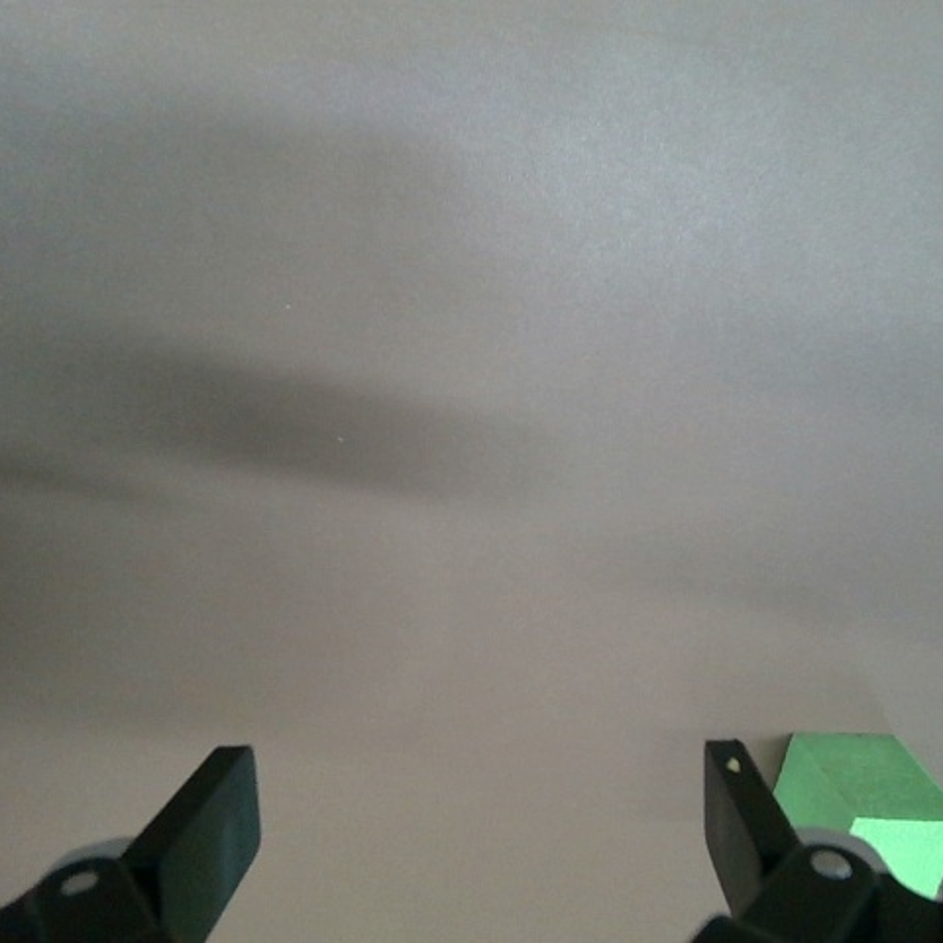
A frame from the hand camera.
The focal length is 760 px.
How far is the green cube at (857, 784) from the end effector fingertips?
A: 70.4 cm
B: 27.5 cm
C: 44.0 cm
D: 112.7 cm
Answer: B
